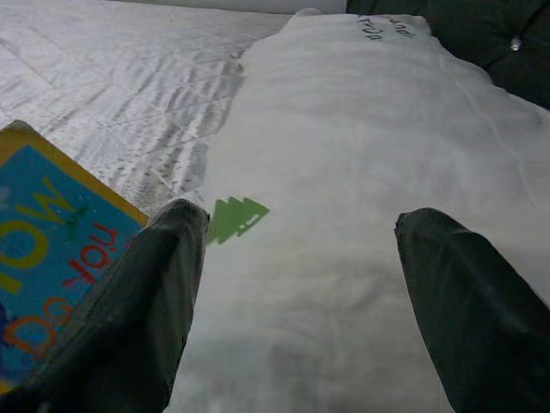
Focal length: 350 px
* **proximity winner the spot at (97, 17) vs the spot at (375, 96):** The spot at (375, 96)
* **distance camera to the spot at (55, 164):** 25.9 cm
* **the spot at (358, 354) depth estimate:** 16.4 cm
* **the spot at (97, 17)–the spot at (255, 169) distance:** 112.4 cm
